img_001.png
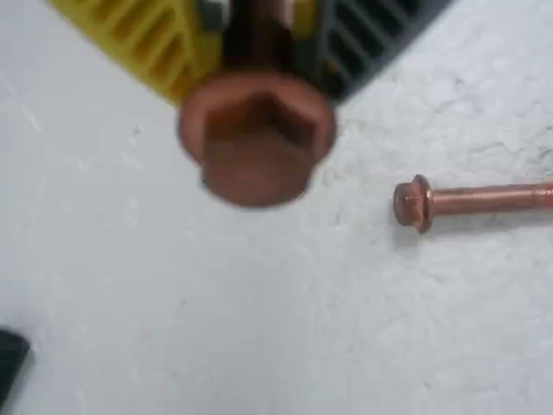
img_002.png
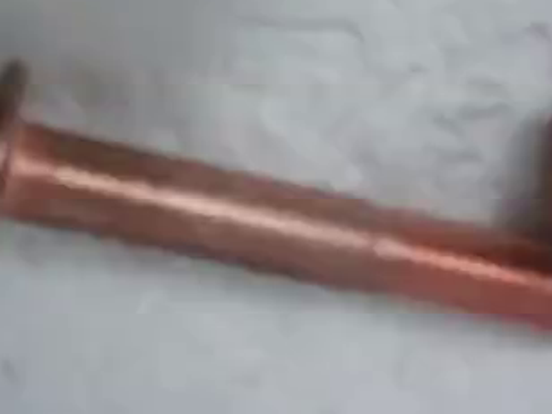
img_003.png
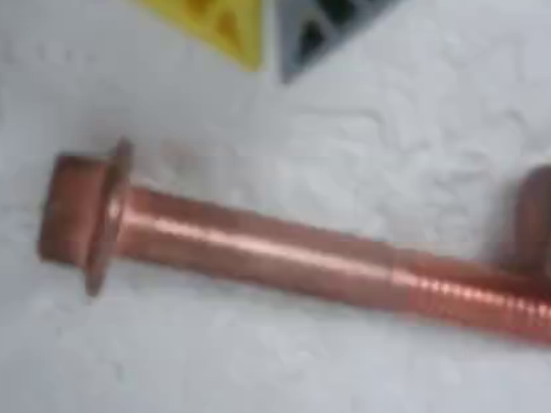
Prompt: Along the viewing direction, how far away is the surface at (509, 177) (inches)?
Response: Depth: 6.0 inches.

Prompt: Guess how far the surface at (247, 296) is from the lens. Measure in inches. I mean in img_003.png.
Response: I'd estimate 6.0 inches.

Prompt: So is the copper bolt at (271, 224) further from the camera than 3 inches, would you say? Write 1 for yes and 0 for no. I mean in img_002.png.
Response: 1

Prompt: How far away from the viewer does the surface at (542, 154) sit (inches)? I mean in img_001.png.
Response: Depth: 10.9 inches.

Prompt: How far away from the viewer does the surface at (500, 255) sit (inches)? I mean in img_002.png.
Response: 5.5 inches.

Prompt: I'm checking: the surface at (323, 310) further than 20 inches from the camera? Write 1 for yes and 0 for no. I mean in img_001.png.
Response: 0

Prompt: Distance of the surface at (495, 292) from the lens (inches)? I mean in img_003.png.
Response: I'd say 5.5 inches.

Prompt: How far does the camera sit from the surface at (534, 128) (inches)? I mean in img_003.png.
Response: The camera is 6.1 inches from the surface at (534, 128).

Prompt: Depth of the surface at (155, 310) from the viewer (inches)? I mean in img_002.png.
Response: The surface at (155, 310) sits about 5.8 inches away.

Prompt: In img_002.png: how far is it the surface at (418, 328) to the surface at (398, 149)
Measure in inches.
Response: About 1.3 inches, straight-line.

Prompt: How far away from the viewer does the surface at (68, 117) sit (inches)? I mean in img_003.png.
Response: It's roughly 6.0 inches from the lens.

